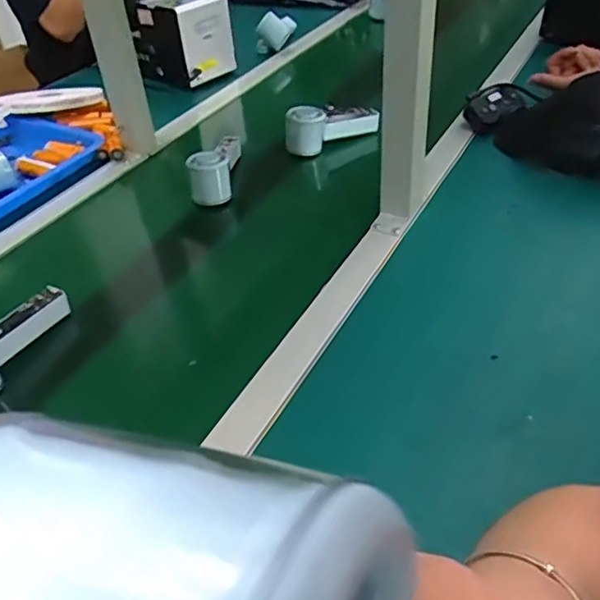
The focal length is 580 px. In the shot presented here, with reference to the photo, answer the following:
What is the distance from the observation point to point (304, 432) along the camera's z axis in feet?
3.54

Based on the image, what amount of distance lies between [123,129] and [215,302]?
0.40 metres

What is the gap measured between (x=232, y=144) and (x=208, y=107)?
0.24 meters

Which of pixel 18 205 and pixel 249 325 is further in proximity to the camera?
pixel 249 325

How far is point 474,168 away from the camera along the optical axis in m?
0.77

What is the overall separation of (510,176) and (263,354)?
61.6 centimetres

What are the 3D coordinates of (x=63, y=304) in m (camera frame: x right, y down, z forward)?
(-0.250, 0.004, 0.614)

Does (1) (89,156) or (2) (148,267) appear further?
(2) (148,267)

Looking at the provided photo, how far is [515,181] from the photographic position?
0.79m

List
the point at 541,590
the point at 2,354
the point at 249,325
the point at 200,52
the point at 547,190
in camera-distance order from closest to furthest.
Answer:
the point at 541,590 → the point at 2,354 → the point at 547,190 → the point at 200,52 → the point at 249,325

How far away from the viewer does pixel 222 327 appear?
118.7 cm

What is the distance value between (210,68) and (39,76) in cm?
53.4

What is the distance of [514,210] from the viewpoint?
0.75 m

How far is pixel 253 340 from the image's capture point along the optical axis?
3.921 ft

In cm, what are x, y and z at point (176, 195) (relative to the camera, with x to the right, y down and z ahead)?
(-21.7, -18.4, 102.2)

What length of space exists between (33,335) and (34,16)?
0.94m

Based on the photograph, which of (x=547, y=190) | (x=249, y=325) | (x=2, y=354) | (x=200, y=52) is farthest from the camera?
(x=249, y=325)

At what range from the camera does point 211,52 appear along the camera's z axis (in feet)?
3.42

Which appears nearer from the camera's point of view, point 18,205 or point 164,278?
point 18,205

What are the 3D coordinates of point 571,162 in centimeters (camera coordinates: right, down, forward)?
(36.6, -18.5, 79.0)

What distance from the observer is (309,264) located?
3.460 feet

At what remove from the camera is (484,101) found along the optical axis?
2.865 feet

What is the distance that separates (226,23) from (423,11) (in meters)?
0.56
